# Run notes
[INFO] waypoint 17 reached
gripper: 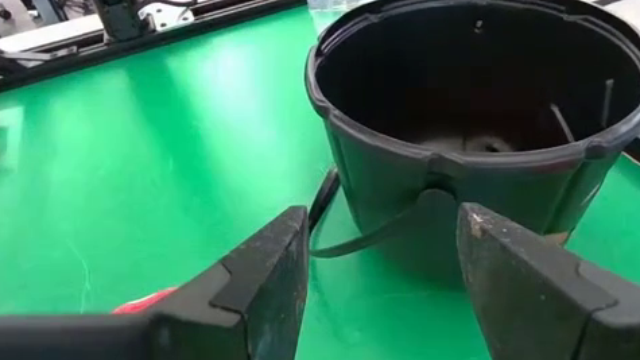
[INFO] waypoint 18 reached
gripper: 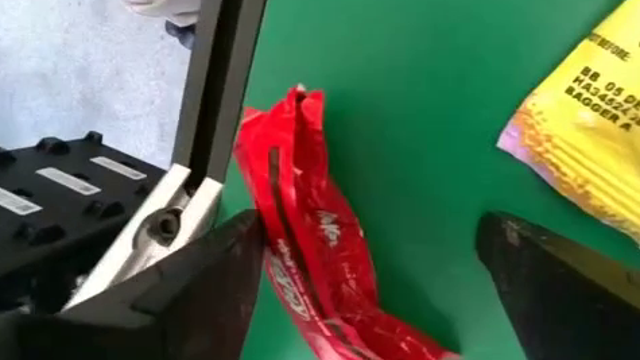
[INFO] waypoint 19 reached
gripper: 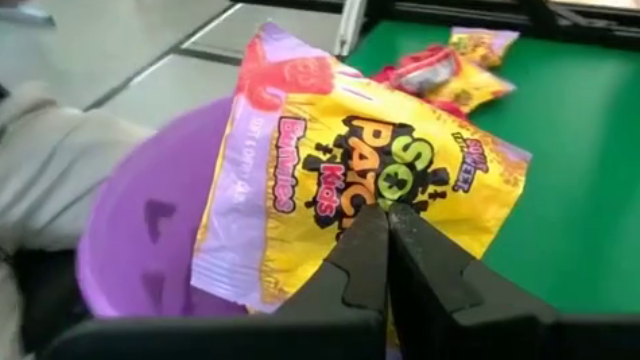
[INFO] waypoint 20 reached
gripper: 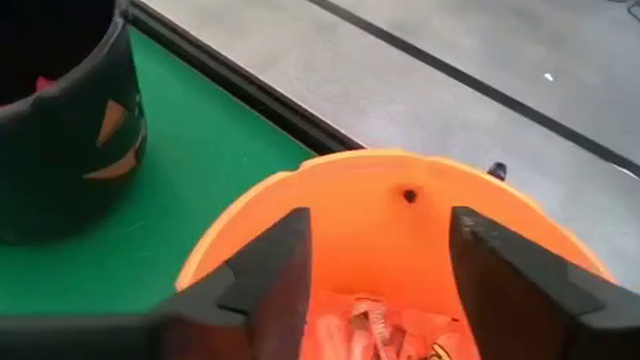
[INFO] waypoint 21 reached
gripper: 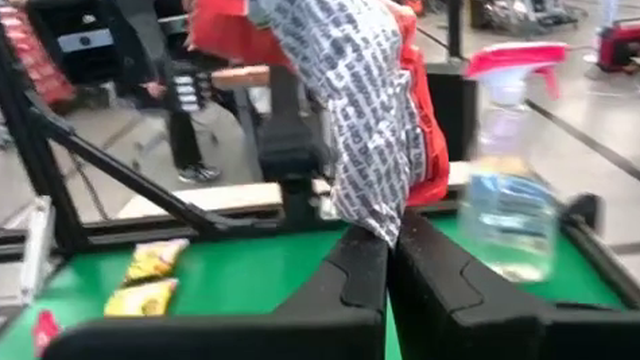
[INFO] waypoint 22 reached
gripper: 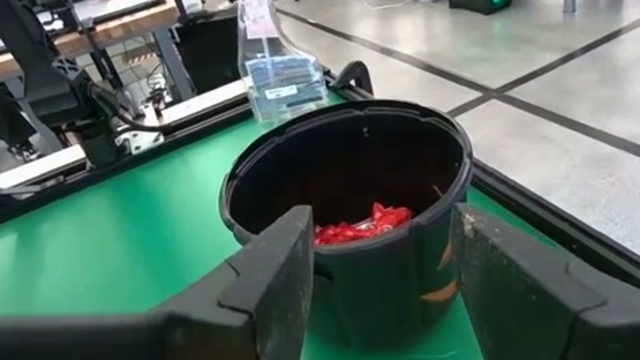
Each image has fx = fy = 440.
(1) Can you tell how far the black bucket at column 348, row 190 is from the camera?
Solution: 409 mm
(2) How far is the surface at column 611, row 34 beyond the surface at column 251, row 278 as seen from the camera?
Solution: 2377 mm
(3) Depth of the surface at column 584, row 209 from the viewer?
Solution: 1481 mm
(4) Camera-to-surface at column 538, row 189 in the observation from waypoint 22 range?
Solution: 1609 mm
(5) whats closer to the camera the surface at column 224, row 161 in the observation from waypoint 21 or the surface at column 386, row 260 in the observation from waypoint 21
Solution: the surface at column 386, row 260 in the observation from waypoint 21
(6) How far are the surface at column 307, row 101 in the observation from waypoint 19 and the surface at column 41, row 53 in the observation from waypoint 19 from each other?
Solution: 2854 mm
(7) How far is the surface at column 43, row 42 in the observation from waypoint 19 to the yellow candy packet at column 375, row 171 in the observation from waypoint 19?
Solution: 2998 mm
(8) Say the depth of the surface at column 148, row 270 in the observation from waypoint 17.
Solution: 326 mm
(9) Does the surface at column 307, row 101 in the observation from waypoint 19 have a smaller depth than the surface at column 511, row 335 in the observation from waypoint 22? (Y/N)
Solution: N
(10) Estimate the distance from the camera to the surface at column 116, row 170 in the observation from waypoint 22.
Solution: 659 mm
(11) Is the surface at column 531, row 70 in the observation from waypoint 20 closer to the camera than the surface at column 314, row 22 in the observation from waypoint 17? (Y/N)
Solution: N
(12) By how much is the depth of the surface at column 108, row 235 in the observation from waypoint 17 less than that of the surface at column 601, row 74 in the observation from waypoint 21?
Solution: 3477 mm
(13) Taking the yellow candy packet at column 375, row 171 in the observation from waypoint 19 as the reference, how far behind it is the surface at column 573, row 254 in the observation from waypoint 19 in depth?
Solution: 203 mm
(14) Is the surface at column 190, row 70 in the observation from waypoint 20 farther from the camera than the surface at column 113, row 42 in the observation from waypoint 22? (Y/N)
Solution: N
